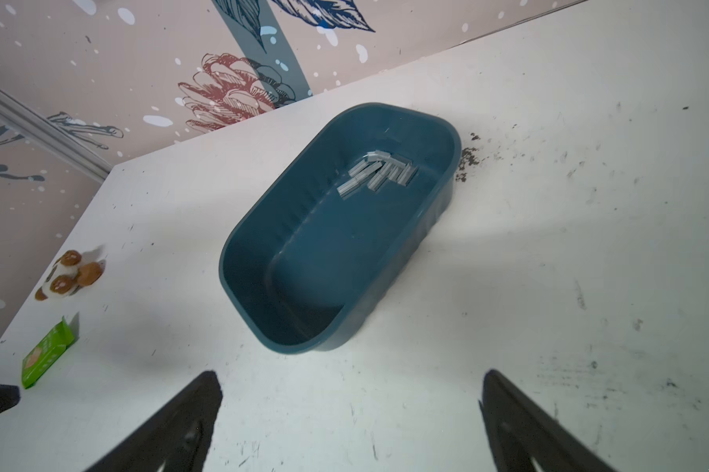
The side offset from the fingertips to the deep teal oval plastic tub at pixel <316, 254> works out to 3.7 centimetres to the left.
The forward distance from the fingertips along the tool axis to the deep teal oval plastic tub at pixel <316, 254> is 20.4 centimetres.
